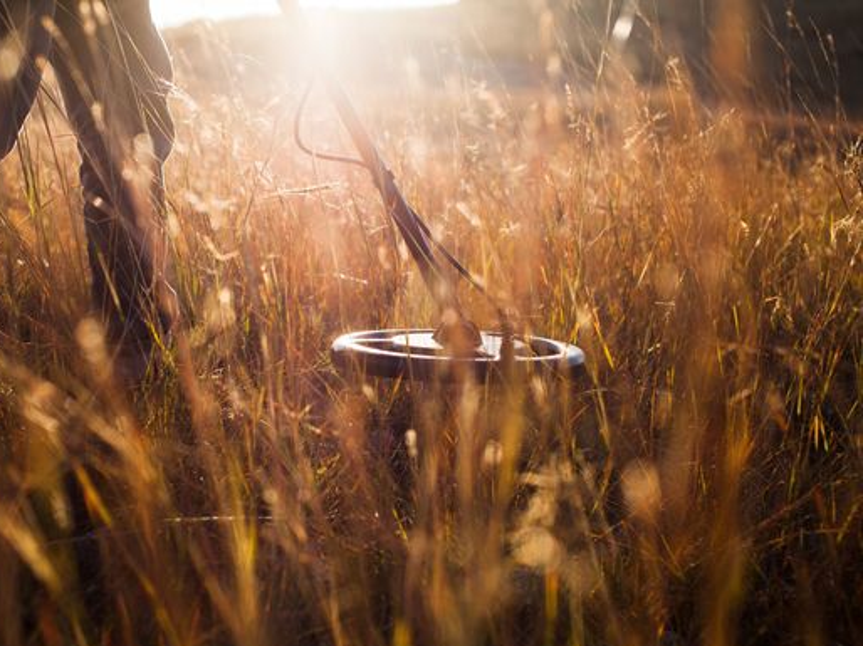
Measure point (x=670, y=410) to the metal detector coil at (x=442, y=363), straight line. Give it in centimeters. 28.8 cm.
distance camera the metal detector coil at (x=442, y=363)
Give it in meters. 1.312 m.
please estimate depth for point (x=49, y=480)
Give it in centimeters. 124.2 cm.
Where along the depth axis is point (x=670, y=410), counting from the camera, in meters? 1.401 m.
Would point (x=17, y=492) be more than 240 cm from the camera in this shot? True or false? False.
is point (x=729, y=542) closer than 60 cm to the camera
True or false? False.
